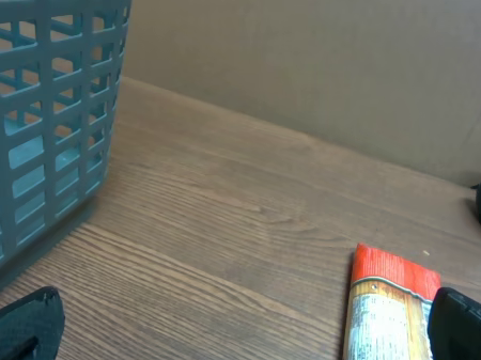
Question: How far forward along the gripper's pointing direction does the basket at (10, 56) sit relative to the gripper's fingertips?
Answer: 0.112 m

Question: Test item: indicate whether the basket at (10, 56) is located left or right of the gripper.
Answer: Left

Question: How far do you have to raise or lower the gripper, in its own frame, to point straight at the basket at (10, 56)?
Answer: 0.054 m up

